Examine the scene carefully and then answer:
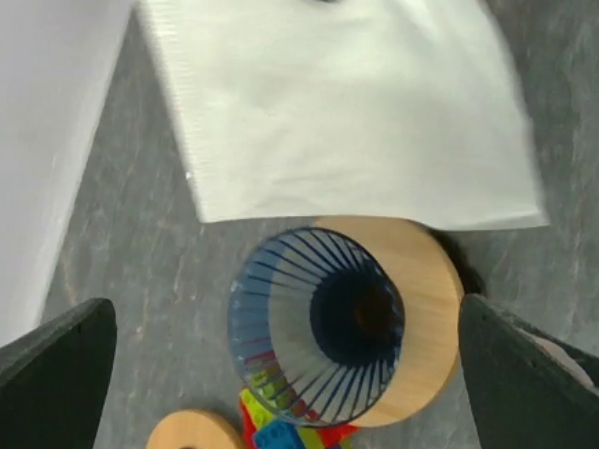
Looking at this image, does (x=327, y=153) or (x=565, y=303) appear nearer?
(x=327, y=153)

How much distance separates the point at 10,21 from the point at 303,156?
0.491 m

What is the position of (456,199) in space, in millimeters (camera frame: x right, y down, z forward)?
(45, -7, 173)

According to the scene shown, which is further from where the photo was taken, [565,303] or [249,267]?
[565,303]

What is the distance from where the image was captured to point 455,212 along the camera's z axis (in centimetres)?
17.6

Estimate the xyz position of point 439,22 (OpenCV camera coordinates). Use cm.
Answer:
(3.4, -4.9, 14.4)

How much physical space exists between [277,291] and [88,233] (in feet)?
1.205

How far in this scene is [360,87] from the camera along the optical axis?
0.164 meters

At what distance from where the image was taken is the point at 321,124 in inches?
6.75

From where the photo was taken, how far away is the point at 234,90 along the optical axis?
0.166 metres

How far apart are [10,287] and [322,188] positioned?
22.76 inches

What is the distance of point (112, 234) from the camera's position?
1.973 feet

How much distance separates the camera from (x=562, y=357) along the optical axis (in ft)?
0.330

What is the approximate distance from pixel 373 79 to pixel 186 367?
423 mm

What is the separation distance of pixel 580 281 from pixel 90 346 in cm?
31.0

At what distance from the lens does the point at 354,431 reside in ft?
1.416

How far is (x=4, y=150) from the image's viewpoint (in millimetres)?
593

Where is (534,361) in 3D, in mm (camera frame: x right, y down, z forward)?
(40, 23, 101)

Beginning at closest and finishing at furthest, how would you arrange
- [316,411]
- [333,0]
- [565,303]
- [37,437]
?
[37,437]
[333,0]
[316,411]
[565,303]

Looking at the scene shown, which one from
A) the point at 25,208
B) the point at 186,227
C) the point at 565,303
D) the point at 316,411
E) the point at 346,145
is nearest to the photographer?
the point at 346,145

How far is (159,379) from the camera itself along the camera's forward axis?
55.0 cm

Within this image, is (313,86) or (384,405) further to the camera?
(384,405)

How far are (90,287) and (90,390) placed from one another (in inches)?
20.44
